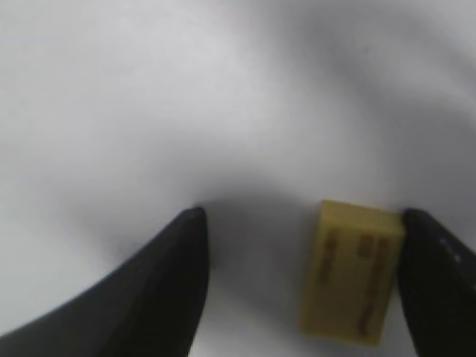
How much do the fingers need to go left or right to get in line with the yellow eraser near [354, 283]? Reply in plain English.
Compared with the fingertips, the yellow eraser near [354, 283] sits off to the side by 1.3cm right.
